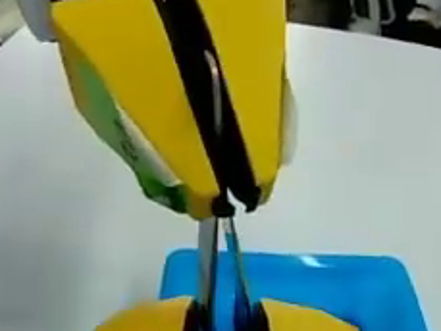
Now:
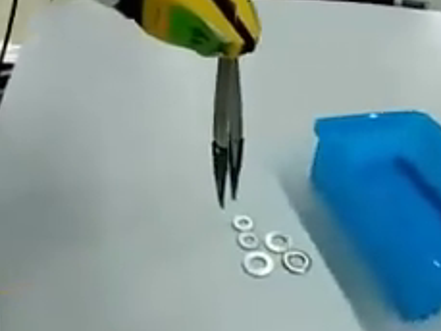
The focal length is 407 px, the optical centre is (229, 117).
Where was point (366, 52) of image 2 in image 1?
[405, 115]
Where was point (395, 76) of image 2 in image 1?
[430, 156]
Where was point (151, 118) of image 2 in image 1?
[42, 169]
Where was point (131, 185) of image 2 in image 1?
out of view
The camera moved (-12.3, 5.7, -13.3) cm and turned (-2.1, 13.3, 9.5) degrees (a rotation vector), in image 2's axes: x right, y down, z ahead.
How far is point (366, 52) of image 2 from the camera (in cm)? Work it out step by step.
In image 1: (405, 115)
Lens distortion: too large to triangulate
Estimated depth ≈ 61.0 cm
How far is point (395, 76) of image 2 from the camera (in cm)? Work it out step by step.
In image 1: (430, 156)
Lens distortion: too large to triangulate
Estimated depth ≈ 54.3 cm
